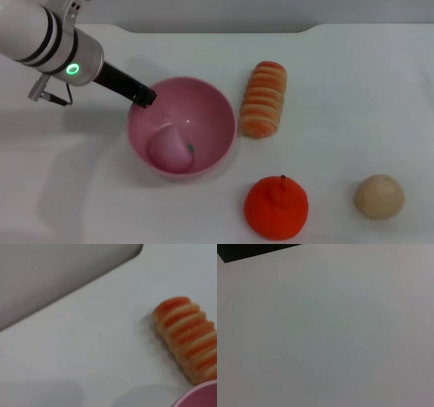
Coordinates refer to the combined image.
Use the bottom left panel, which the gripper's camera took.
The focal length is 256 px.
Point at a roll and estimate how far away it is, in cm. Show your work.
Pixel: (189, 338)
Endpoints: (172, 353), (214, 324)
Apparent size = sqrt((214 - 172)^2 + (353 - 324)^2) = 51 px
Actual size ≈ 5.7 cm
Distance from the camera = focal length * actual size / apparent size = 256 * 5.7 / 51 = 28.6 cm
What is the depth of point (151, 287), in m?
0.372
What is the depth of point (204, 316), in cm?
30.7
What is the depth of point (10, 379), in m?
0.285
